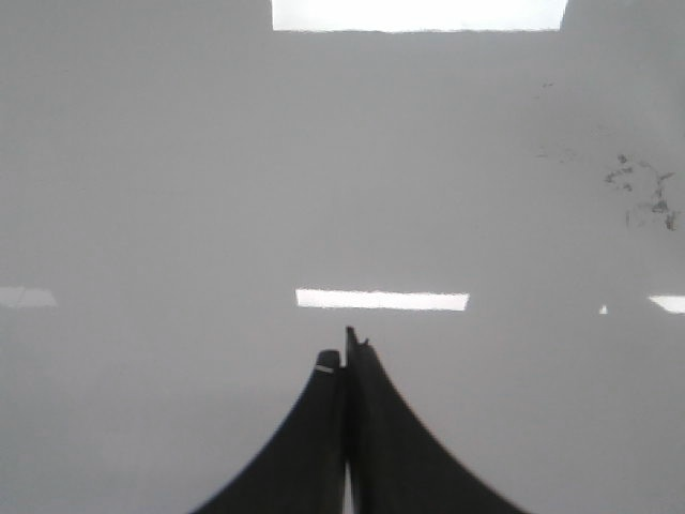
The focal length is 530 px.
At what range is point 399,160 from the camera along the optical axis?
0.40m

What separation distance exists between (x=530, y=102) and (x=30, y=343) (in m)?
0.41

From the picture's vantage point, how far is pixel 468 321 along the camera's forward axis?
378mm

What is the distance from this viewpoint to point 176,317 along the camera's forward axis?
378mm

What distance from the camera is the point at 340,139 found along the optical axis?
403 mm

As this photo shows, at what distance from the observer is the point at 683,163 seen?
399 mm

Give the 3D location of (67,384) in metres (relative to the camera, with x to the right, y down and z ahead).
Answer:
(-0.188, 0.097, 0.369)

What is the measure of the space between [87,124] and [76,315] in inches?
5.67

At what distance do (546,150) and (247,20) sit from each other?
0.25m

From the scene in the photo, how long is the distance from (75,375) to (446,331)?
0.861 feet

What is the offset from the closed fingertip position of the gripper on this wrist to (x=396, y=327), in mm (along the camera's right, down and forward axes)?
(38, 27, 261)

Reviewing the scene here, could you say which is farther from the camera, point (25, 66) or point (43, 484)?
point (25, 66)

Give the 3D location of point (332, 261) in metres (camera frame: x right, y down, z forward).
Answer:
(-0.005, 0.013, 0.386)

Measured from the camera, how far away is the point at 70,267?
38.4 centimetres

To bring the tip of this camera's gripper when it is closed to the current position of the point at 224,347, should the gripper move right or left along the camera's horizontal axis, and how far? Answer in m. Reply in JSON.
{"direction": "left", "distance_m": 0.085}

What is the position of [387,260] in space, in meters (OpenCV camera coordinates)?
(0.036, 0.012, 0.386)

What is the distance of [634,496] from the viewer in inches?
14.05

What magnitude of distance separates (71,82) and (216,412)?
0.27m

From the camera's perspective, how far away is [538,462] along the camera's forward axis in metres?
0.36

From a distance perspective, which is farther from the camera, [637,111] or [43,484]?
[637,111]

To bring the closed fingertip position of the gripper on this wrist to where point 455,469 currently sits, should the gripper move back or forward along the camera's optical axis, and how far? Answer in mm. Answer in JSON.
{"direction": "back", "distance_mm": 48}

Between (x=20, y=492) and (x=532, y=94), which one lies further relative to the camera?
(x=532, y=94)

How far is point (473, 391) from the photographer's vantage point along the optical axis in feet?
1.21

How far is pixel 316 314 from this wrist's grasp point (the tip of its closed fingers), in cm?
26.4
